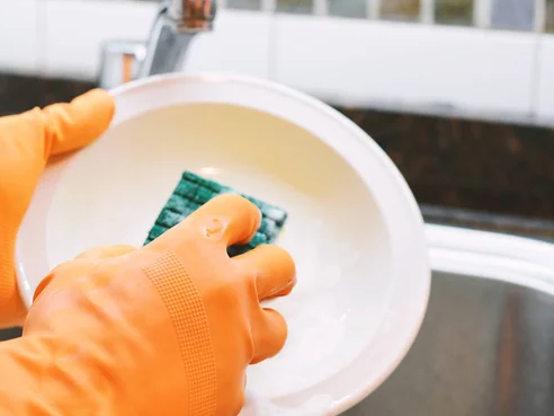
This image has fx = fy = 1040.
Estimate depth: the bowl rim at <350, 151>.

In camera coordinates, the bowl rim at <350, 151> has a depth of 625 millimetres.

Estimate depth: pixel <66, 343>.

In camera coordinates, pixel <66, 343> has a depth of 468 millimetres.

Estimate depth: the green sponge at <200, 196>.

In camera coordinates, the green sponge at <200, 196> has a depth of 586 millimetres.

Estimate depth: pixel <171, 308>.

In camera coordinates, pixel <171, 308> has a depth of 480 millimetres.

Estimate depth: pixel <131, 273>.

In camera coordinates, pixel <131, 273> has a depth of 488 millimetres.

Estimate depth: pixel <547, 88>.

In camera coordinates, pixel <547, 88> has a depth of 837 millimetres.

